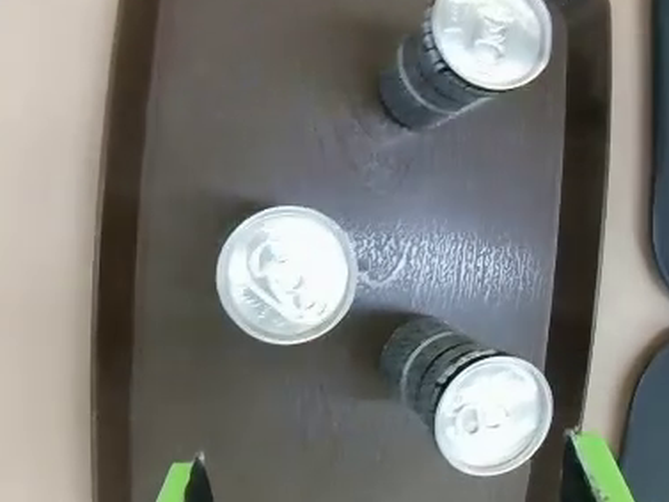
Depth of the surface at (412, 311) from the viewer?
About 368 mm
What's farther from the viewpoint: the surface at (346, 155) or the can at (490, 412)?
The surface at (346, 155)
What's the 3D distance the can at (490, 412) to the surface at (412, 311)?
About 119 mm
